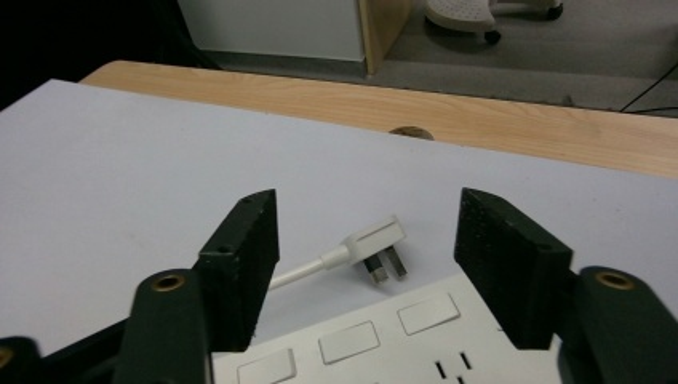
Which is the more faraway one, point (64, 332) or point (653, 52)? Point (653, 52).
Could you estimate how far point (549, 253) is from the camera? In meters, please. Approx. 0.068 meters.
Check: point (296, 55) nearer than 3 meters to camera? Yes.
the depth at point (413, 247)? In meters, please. Approx. 0.234 meters.
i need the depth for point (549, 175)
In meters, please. Approx. 0.253 meters.
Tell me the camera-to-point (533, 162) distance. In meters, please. Approx. 0.264 meters.
